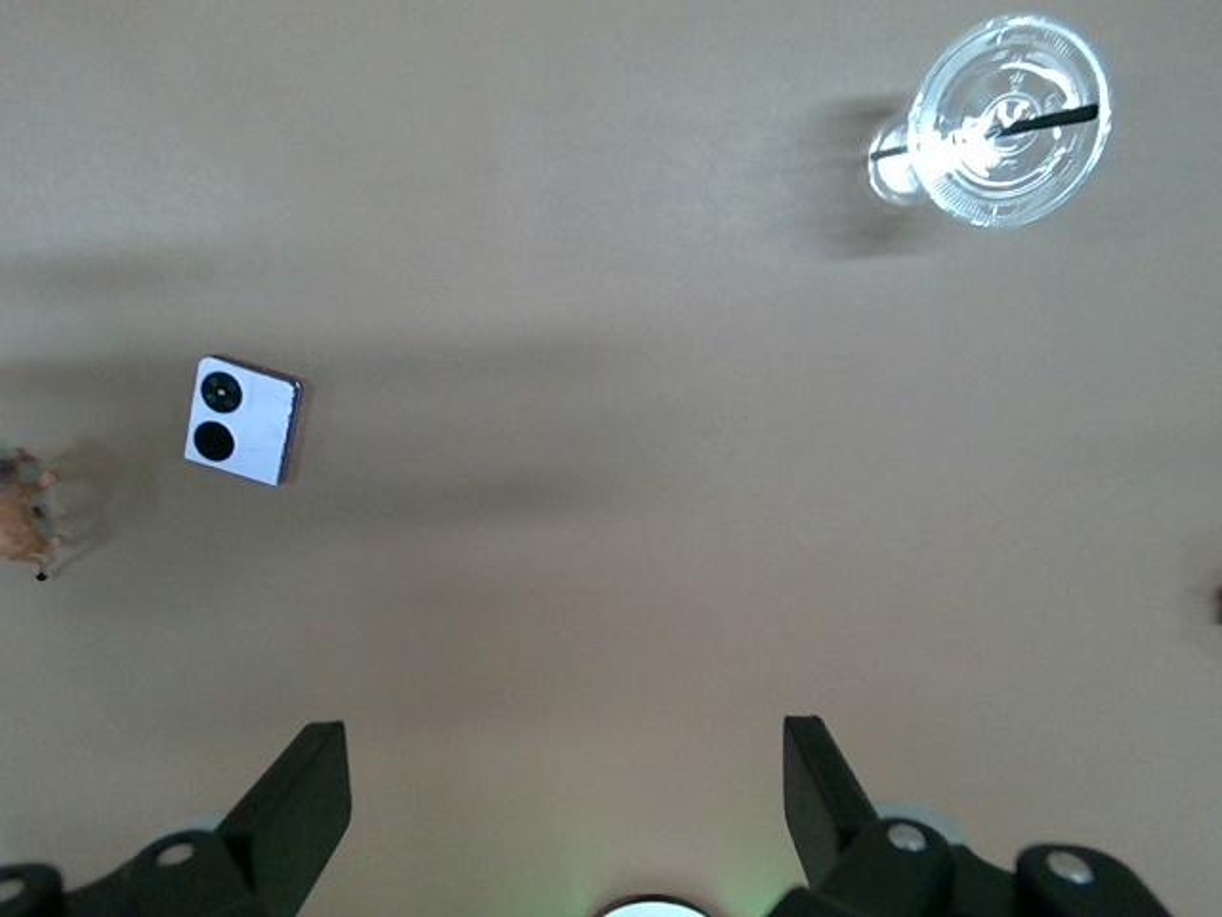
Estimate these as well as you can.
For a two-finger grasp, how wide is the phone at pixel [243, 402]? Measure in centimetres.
That'd be about 7.9 cm.
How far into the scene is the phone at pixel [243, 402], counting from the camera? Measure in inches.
Estimated at 21.7 in.
